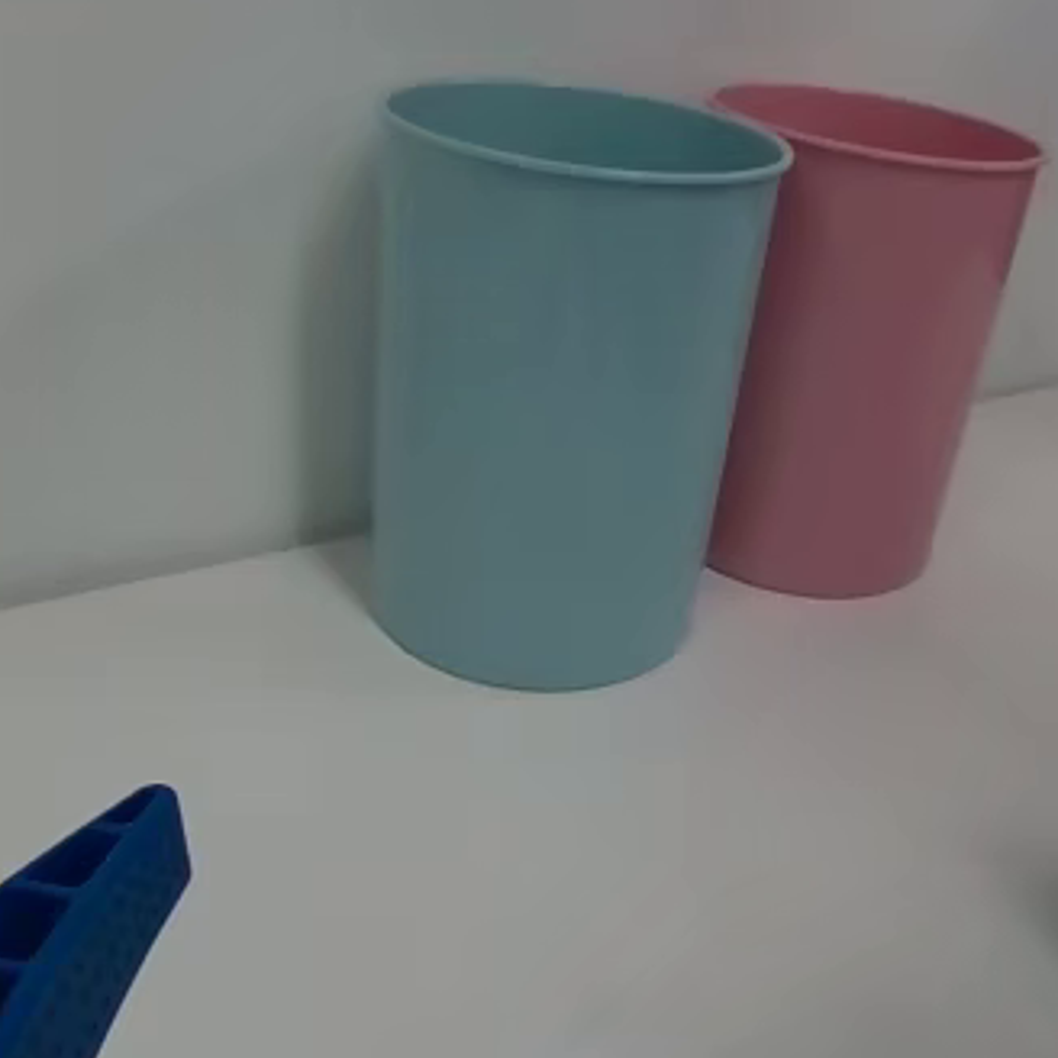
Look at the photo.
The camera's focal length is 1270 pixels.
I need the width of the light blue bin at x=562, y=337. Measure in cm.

About 13.8 cm, judging by the image.

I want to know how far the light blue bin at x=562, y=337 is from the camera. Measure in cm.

Around 45.7 cm.

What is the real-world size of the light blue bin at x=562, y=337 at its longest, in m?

It's 0.267 m long.

